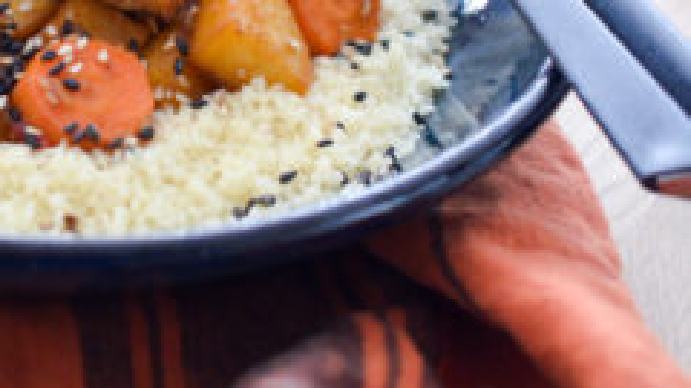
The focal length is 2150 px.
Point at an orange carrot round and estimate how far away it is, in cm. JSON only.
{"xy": [84, 93], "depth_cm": 36.9}
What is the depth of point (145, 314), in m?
0.356
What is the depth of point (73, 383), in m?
0.347
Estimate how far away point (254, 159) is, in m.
0.365
